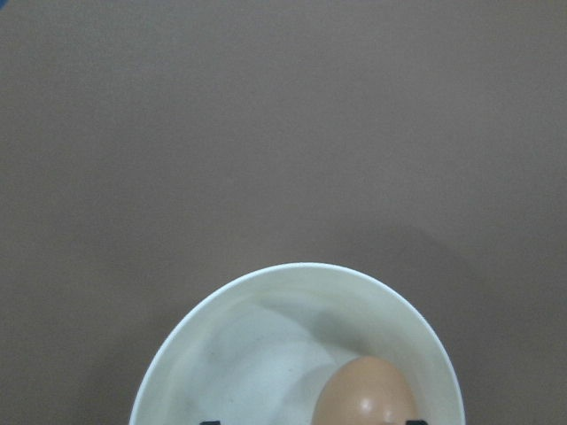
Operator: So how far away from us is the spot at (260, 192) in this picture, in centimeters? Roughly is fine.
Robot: Approximately 20 centimeters.
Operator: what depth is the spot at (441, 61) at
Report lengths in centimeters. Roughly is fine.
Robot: Approximately 24 centimeters.
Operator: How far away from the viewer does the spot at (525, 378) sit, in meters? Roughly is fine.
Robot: Close to 0.22 meters.
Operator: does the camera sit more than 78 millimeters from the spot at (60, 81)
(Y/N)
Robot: Y.
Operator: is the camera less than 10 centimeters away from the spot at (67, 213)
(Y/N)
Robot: N.
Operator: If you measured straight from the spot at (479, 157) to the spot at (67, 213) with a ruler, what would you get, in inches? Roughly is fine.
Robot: Around 8 inches.
